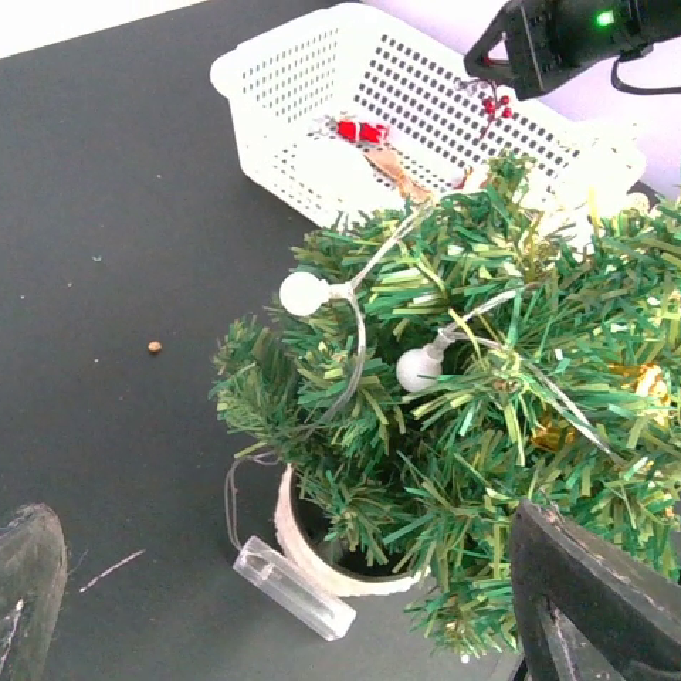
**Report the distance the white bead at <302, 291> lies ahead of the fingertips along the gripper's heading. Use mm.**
Roughly 112 millimeters.

